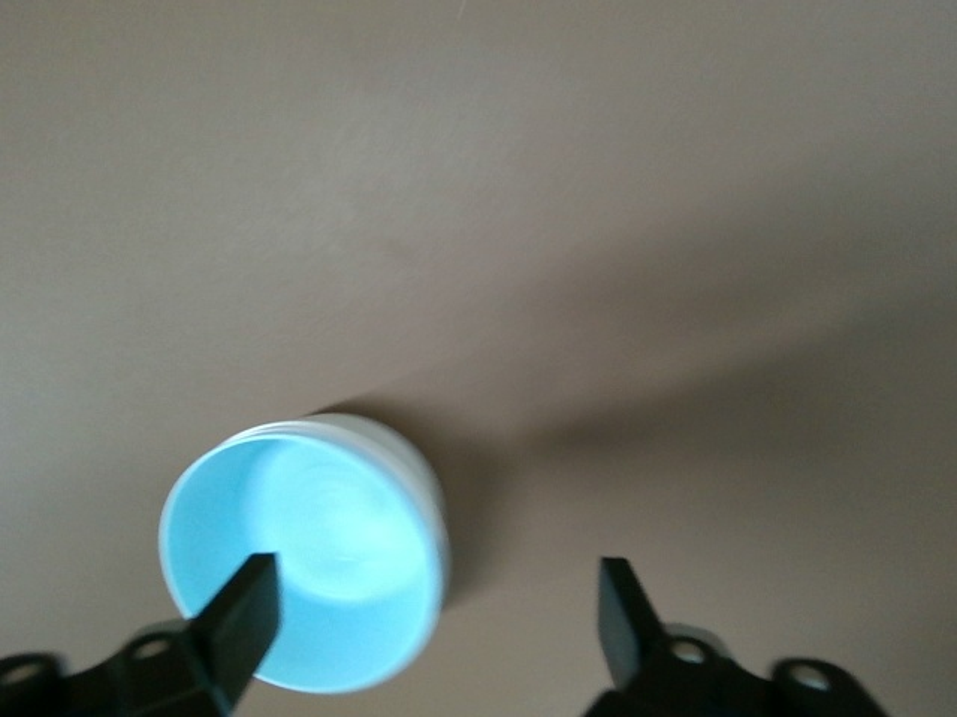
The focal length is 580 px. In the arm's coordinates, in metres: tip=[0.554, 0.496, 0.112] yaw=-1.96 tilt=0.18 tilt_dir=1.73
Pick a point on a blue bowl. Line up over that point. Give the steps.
Blue bowl: pixel (331, 492)
Where the gripper would land: (495, 432)
Error right in the picture ~ -0.079 m
Error up in the picture ~ -0.028 m
Picture right, in the arm's axes = (cos(yaw), sin(yaw)) = (cos(-1.96), sin(-1.96)) = (-0.379, -0.925)
Picture up, in the arm's axes = (-sin(yaw), cos(yaw)) = (0.925, -0.379)
Move = error right * picture right + error up * picture up = -0.079 * (-0.379, -0.925) + (-0.028) * (0.925, -0.379) = (0.004, 0.084) m
New position = tip + move = (0.554, 0.496) + (0.004, 0.084) = (0.558, 0.580) m
Distance to move = sqrt(0.004**2 + 0.084**2) = 0.084 m
Lined up before the move (within 0.02 m)? 0.084 >= 0.02, so no
